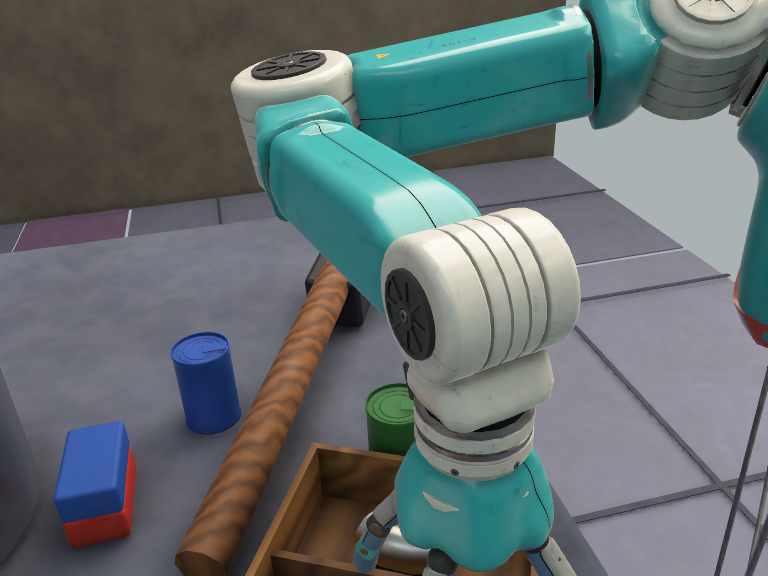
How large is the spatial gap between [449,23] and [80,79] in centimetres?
170.0

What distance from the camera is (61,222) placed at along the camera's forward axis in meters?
3.29

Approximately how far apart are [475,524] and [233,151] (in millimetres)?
3260

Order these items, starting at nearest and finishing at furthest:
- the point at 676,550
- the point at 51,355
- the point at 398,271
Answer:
the point at 398,271 < the point at 51,355 < the point at 676,550

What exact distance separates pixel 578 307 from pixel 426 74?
0.884 feet

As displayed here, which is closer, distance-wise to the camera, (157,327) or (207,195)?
(157,327)

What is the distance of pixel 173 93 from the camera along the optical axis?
126.82 inches

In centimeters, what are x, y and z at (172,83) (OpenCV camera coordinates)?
(-95.6, -92.4, 320.0)

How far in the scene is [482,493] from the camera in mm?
338

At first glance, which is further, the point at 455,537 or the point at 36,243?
the point at 36,243

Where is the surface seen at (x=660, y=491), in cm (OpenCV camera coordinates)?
(66.8, 49.2, 171.1)

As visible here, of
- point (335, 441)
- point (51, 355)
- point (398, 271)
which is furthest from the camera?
point (51, 355)

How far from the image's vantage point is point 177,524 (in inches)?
24.38

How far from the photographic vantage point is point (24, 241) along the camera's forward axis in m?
3.12

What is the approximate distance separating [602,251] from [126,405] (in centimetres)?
237.8

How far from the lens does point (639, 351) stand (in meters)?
2.22

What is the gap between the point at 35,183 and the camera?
128.26 inches

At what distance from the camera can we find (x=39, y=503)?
2.124ft

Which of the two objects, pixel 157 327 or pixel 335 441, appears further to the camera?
pixel 157 327

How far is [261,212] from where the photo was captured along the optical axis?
3.32m

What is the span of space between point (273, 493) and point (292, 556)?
12.9 centimetres

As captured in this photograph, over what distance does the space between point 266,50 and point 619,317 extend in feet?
6.46

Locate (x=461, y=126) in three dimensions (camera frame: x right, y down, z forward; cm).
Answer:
(5.9, -12.3, 53.7)
